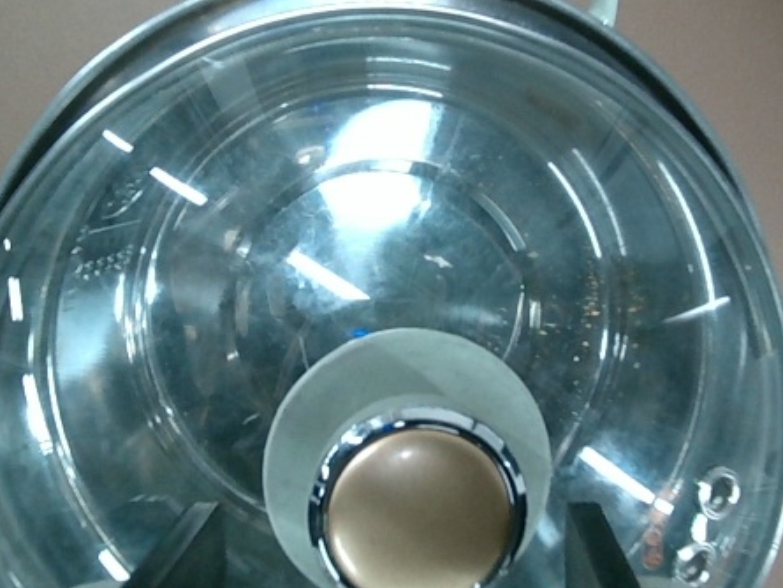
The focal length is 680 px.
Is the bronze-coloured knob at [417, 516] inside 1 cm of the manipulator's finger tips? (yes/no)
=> No.
